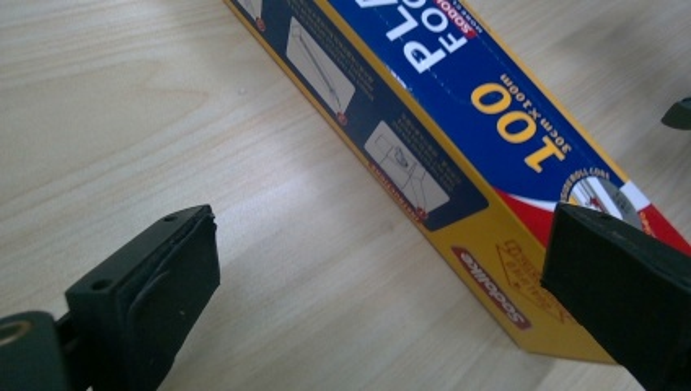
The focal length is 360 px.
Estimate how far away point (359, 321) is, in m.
0.134
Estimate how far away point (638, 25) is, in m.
0.266
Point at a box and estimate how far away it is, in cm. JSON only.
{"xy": [478, 153], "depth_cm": 11.2}
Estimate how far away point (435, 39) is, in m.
0.119
